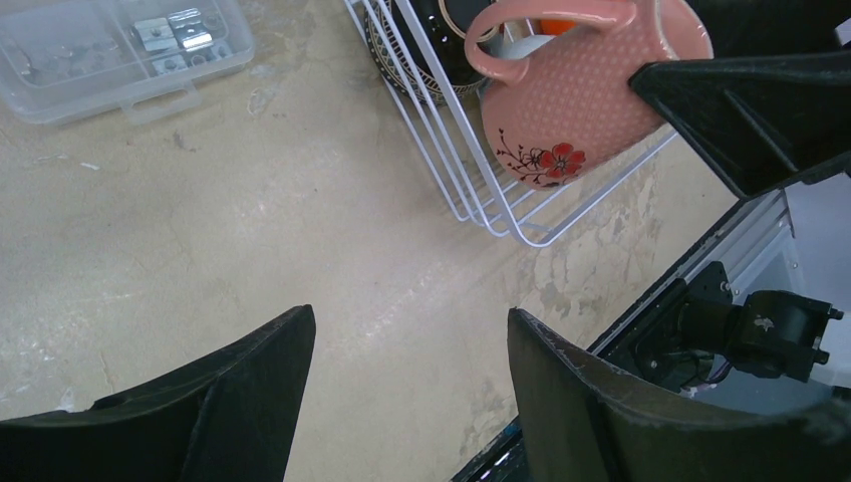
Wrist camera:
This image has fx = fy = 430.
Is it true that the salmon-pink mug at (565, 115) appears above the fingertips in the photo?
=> Yep
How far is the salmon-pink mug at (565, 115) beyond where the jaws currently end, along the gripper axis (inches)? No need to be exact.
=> 5 inches
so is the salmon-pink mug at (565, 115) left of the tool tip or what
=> Nope
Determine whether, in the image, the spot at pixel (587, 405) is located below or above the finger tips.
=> Below
